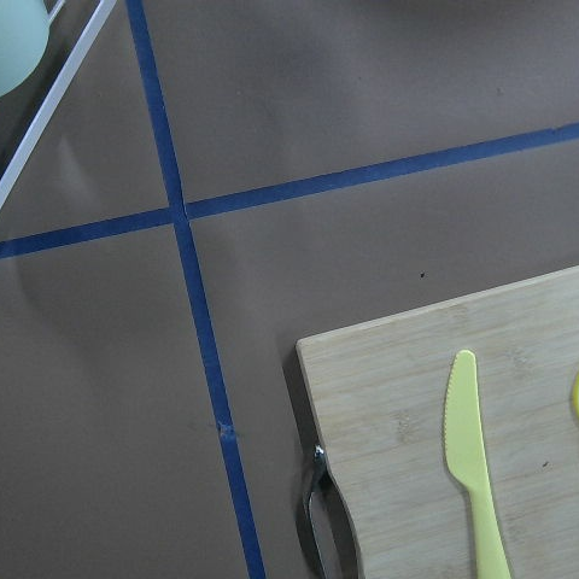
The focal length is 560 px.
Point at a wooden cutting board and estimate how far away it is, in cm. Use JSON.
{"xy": [376, 374], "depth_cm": 32.8}
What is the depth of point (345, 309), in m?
0.340
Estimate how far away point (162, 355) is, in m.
0.337
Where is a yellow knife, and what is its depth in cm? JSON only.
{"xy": [462, 433], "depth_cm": 32.8}
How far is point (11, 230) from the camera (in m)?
0.334
